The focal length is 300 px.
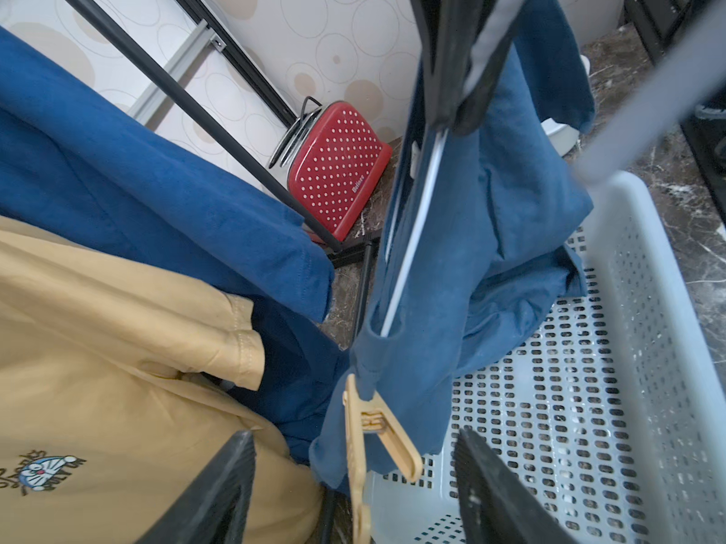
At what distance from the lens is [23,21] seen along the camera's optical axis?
45.5cm

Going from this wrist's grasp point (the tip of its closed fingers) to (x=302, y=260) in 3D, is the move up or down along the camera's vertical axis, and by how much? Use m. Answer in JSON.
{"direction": "up", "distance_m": 0.058}

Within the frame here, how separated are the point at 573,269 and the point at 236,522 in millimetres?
395

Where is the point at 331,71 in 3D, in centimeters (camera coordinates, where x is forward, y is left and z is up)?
(75.5, 8.1, 46.8)

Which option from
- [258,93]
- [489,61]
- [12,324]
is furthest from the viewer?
[258,93]

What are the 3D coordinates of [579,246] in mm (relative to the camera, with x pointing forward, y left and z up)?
(374, -261, 29)

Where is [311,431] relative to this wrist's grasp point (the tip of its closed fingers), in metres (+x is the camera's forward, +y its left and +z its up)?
(0.326, 0.069, -0.157)

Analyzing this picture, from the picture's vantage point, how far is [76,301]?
16.8 centimetres

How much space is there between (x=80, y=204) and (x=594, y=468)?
46.6 centimetres

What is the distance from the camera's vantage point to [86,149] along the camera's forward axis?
0.532 feet

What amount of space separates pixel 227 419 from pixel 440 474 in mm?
248

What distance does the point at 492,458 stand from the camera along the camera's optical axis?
7.8 centimetres

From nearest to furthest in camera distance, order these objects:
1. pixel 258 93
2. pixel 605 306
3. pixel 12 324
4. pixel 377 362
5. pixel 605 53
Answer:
pixel 377 362 → pixel 12 324 → pixel 605 306 → pixel 605 53 → pixel 258 93

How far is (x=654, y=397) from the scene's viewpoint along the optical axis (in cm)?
26.2

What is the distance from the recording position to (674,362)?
0.757ft

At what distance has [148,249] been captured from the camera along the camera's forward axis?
0.726ft

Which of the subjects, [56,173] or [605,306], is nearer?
[56,173]

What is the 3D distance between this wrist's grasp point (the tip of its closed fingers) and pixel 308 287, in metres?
0.146

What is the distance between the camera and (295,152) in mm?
620

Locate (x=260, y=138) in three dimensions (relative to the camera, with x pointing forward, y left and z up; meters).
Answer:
(0.800, 0.272, 0.331)

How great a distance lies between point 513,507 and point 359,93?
2.848 ft

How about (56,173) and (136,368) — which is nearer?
(56,173)

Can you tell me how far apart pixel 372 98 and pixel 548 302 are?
2.153ft

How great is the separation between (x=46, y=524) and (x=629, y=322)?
0.534m

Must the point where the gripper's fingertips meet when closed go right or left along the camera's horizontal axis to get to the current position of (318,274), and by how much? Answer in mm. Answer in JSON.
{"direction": "left", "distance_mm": 33}

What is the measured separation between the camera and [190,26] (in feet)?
2.244

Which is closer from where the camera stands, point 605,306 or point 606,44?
point 605,306
